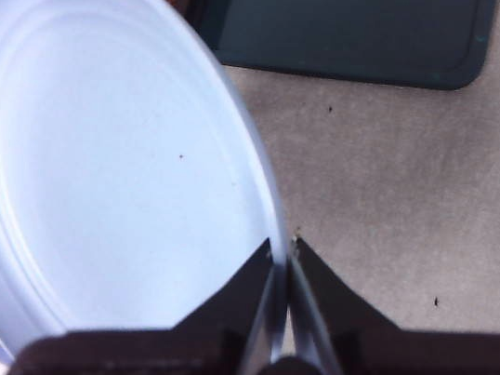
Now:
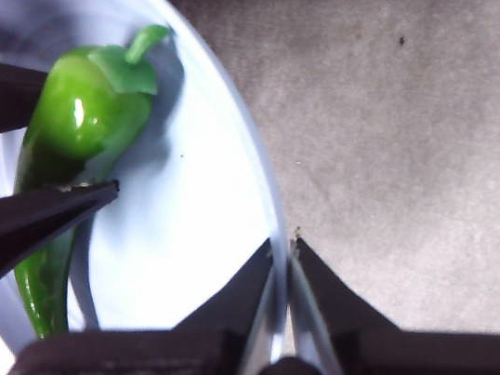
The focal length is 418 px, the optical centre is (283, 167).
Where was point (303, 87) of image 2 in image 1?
[264, 133]
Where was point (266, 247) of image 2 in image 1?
on the gripper
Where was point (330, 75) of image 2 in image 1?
[283, 126]
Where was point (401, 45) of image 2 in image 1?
[330, 110]
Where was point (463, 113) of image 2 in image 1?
[365, 153]
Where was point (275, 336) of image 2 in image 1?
moved
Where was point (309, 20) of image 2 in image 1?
[272, 91]
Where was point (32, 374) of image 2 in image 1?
on the gripper
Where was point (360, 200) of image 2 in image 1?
[297, 211]
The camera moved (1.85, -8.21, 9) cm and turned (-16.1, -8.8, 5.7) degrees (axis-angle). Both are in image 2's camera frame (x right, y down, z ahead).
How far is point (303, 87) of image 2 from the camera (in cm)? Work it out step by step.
Match in image 1: (264, 133)
Lens distortion: small
Corrected for the turn = (264, 133) rotated by (16.1, 8.8, -5.7) degrees = (320, 7)
Parallax in y = 7 - 87 = -80 px
Pixels from centre = 7 - 167 = -160 px
Depth = (focal length · move down - pixels from centre · move ahead) / parallax = (418 · (-8.21) - (-160) · 9) / (-80) = (-3431.78 - (-1440)) / (-80) = -1991.78 / (-80) = 24.9 cm
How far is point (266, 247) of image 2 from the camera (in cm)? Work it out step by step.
Match in image 1: it moves with the camera, so can't triangulate
Depth by eye ≈ 12.0 cm
